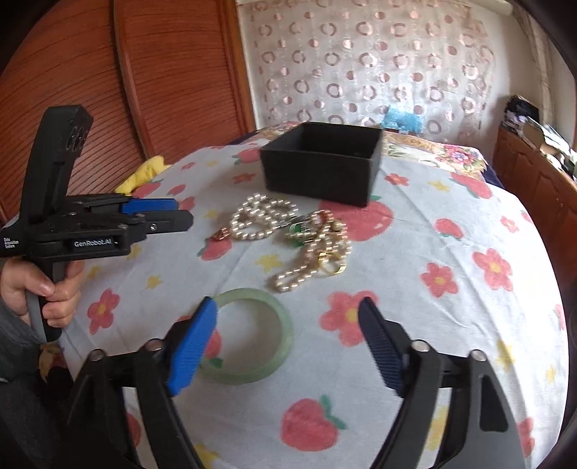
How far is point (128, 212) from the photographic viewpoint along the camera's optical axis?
0.571 feet

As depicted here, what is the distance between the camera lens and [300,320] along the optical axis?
0.146 metres

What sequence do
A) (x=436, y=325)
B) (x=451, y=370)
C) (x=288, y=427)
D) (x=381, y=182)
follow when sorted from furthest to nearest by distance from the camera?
(x=381, y=182) → (x=436, y=325) → (x=288, y=427) → (x=451, y=370)

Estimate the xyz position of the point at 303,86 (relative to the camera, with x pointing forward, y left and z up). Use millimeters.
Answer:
(1745, -155, 1505)

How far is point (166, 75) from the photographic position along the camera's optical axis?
0.685 meters

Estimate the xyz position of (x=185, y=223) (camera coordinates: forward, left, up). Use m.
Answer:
(0.175, 0.087, 0.017)

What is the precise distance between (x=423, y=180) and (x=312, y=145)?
17.5 centimetres

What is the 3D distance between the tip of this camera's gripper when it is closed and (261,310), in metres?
0.035

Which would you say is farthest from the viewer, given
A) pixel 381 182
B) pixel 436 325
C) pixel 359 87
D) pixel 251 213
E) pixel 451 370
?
pixel 359 87

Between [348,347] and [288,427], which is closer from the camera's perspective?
[288,427]

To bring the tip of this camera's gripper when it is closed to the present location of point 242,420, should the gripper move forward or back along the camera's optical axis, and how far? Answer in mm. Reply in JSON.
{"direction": "back", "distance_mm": 31}

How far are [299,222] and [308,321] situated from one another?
104 mm

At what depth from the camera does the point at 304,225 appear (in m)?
0.212

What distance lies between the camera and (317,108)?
6.108 feet

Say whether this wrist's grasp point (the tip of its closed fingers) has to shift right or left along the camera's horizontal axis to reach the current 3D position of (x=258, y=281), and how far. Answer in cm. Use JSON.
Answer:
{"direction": "left", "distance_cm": 2.4}

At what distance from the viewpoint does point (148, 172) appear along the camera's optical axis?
0.571m

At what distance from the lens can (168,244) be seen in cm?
22.5

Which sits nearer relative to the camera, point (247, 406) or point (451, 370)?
point (451, 370)

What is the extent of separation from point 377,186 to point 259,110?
91.68 inches

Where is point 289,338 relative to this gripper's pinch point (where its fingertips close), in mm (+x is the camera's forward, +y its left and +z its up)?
(8, 0, -26)

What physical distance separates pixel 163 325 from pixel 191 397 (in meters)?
0.066

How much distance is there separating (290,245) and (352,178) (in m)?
0.091

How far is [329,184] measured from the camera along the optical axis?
0.742 ft

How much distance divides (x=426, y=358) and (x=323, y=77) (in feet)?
7.282

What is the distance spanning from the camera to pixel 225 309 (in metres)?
0.158

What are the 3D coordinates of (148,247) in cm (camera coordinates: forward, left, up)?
(22.6, 16.5, -0.5)

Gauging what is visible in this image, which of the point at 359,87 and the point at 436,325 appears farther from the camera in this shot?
the point at 359,87
